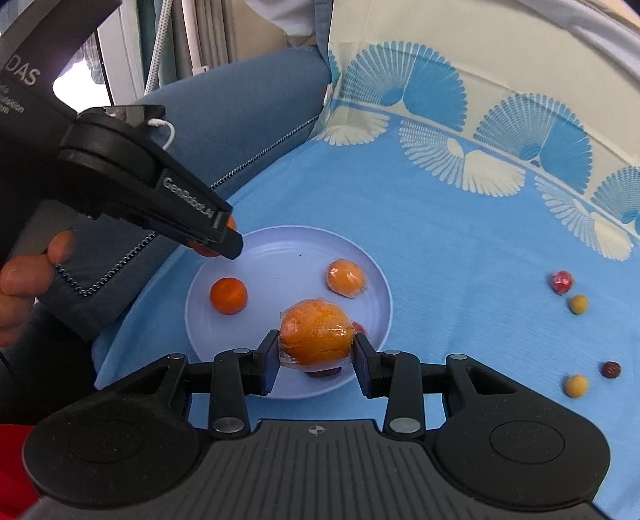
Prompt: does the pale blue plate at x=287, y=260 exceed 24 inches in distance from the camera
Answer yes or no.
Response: no

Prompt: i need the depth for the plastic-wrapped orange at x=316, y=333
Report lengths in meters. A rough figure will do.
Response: 0.13 meters

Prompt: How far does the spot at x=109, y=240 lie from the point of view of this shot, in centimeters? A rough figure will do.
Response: 25 centimeters

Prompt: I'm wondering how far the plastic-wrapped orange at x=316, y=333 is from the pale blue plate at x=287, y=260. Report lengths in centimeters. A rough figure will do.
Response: 21 centimeters

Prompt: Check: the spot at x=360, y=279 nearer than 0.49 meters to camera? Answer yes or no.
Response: yes

